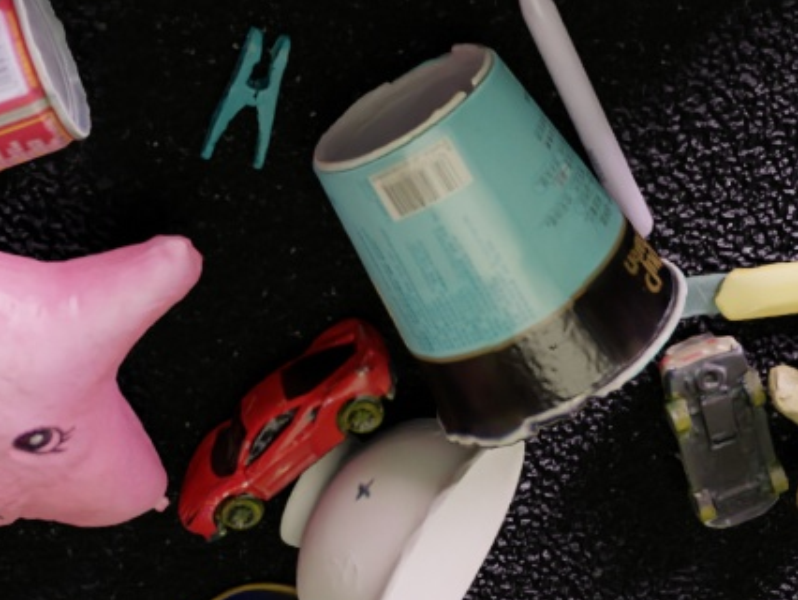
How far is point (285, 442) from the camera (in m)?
0.662
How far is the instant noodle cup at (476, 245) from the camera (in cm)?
64.3
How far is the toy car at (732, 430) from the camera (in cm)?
73.6
